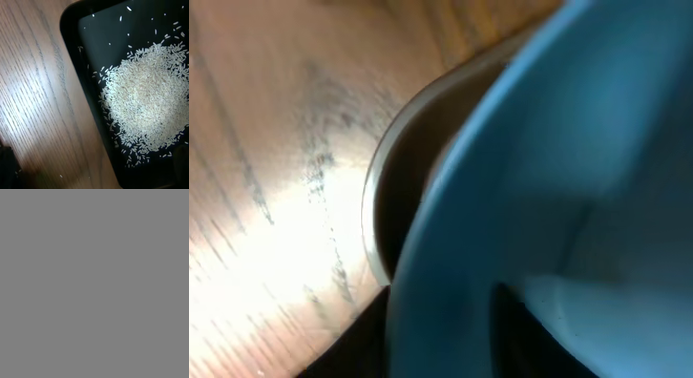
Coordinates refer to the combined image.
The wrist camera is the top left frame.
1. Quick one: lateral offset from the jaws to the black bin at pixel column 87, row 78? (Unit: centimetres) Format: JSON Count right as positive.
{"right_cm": -0.8}
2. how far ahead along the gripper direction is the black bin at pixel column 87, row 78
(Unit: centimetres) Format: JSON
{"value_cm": 16.1}
